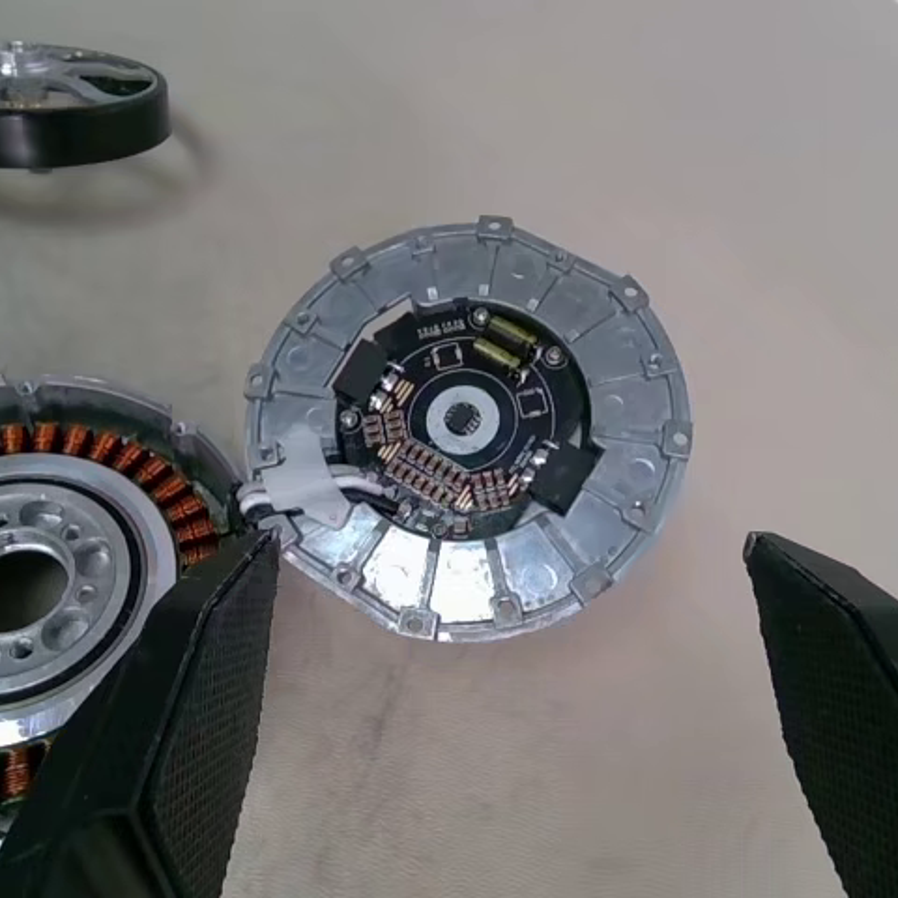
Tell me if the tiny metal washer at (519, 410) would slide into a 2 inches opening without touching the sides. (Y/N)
N.
